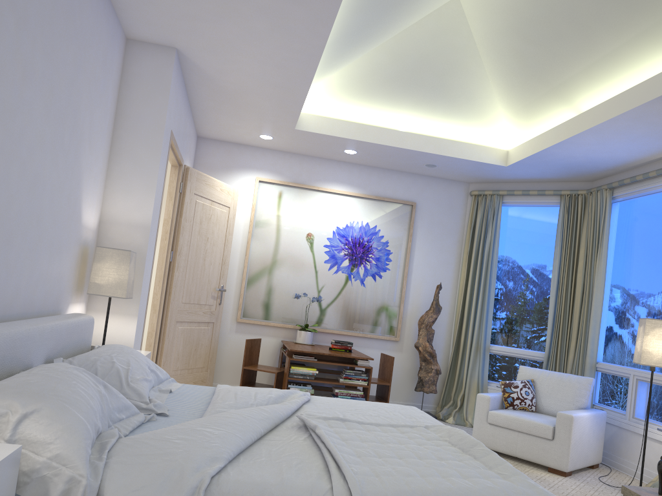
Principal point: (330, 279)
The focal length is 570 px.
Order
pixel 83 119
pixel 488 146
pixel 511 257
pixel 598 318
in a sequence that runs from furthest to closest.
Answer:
1. pixel 511 257
2. pixel 488 146
3. pixel 598 318
4. pixel 83 119

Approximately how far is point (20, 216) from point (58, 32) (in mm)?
798

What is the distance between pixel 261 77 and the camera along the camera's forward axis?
3.90 m

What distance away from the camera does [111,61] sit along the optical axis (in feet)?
10.7

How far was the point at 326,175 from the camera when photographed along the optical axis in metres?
5.88

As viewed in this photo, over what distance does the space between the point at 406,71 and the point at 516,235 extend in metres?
2.12

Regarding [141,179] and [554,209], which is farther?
[554,209]

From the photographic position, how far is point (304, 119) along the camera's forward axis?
5.01 metres

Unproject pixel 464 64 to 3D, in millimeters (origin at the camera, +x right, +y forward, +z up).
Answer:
(1097, 4705, 1759)

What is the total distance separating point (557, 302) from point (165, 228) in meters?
3.67

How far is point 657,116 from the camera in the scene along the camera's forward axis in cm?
371

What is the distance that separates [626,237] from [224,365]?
389 cm

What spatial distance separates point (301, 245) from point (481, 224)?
1.88 m

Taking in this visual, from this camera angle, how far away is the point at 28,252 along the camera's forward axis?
2.39 metres

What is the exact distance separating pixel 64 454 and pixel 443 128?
15.0 ft

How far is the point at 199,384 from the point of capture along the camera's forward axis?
5.28 meters

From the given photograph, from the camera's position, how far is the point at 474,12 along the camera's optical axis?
4.25 metres

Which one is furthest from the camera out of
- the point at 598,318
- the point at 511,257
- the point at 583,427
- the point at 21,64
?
the point at 511,257

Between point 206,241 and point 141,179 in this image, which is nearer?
point 141,179

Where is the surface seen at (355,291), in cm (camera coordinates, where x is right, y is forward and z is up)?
(26, 589, -13)

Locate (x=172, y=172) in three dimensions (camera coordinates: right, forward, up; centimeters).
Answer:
(-131, 471, 88)

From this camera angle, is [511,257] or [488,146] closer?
[488,146]

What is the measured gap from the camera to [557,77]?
4239 mm
